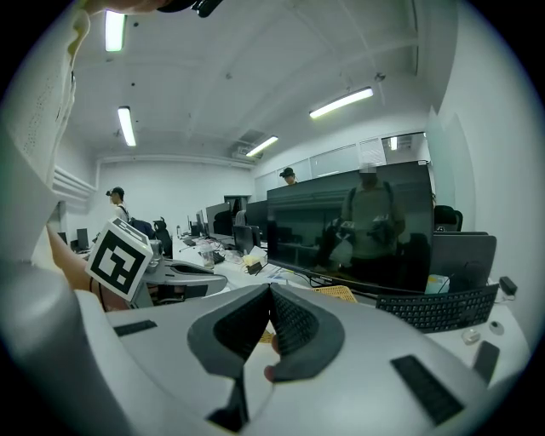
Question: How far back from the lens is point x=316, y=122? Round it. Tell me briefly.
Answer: In this image, the depth of point x=316, y=122 is roughly 257 cm.

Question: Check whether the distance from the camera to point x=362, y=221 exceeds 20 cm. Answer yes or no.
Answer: yes

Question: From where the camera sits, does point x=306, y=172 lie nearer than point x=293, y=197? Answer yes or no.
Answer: no

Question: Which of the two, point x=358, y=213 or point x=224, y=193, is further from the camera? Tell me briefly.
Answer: Of the pair point x=358, y=213 and point x=224, y=193, the one farther out is point x=224, y=193.

